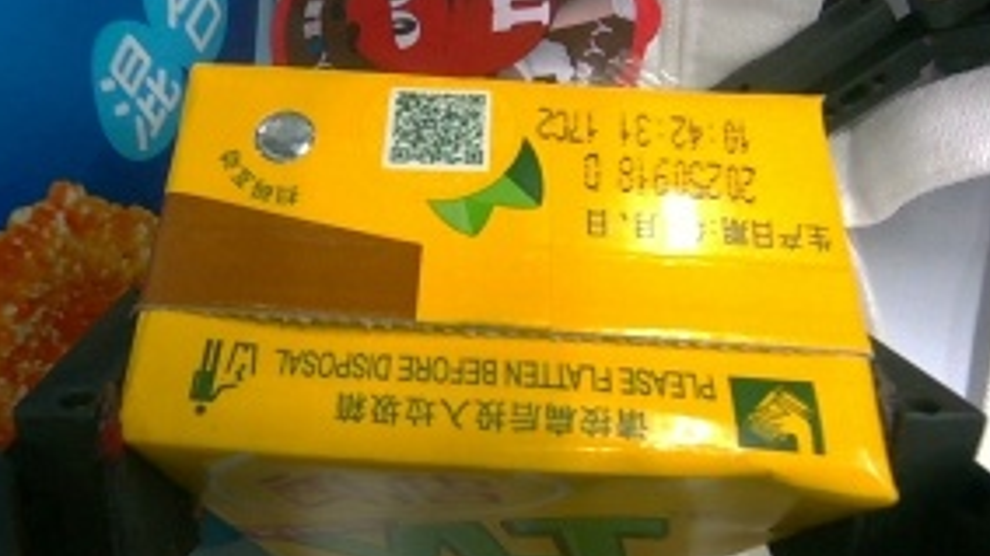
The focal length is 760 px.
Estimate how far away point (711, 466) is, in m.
0.066
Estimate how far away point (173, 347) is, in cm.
7.1
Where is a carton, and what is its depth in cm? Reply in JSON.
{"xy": [505, 354], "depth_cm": 6.9}
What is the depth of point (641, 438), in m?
0.066
